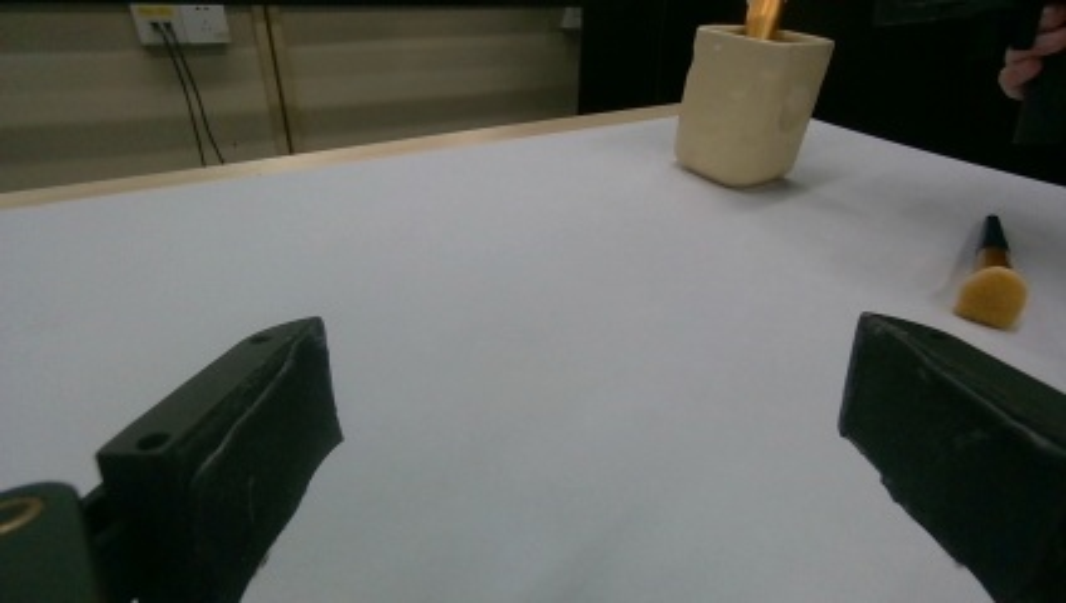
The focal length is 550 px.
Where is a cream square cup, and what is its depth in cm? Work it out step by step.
Position in the image: (752, 84)
Endpoints: (733, 184), (764, 41)
Size in pixels = √((764 − 733)² + (184 − 41)²) = 146 px
Actual size ≈ 10.1 cm
Distance from the camera = focal length × actual size ÷ size in pixels = 550 × 10.1 ÷ 146 = 38.0 cm
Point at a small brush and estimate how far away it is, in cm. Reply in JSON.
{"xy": [994, 295], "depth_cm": 28.8}
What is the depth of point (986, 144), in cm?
75.0
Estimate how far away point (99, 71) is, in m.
1.105
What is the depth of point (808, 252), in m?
0.351
